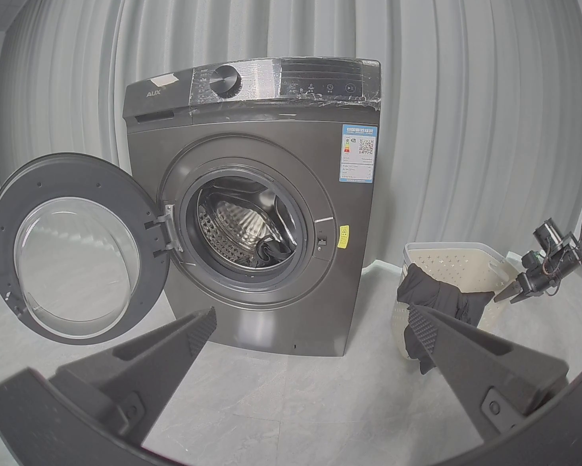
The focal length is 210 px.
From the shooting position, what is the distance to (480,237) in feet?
3.18

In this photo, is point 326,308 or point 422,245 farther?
point 422,245

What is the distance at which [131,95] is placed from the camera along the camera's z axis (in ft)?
1.18

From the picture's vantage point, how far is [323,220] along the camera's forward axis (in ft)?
1.45

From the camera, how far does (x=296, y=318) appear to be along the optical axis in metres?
0.58

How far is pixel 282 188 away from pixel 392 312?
694 mm

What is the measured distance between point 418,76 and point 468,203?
0.73 metres

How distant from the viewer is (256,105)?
0.34 metres

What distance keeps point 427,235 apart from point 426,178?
340 mm

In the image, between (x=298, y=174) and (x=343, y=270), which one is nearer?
(x=298, y=174)

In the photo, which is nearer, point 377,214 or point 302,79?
point 302,79

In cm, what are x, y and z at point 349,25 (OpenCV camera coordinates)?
(24.2, -90.8, 60.2)

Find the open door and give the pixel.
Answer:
[73,247]

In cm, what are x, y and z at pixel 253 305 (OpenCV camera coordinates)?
(-10.9, 21.1, 58.6)

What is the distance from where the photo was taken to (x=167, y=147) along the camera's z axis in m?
0.41

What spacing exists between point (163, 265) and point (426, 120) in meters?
1.15

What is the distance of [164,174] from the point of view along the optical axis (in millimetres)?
446

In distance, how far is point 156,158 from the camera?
1.398 ft
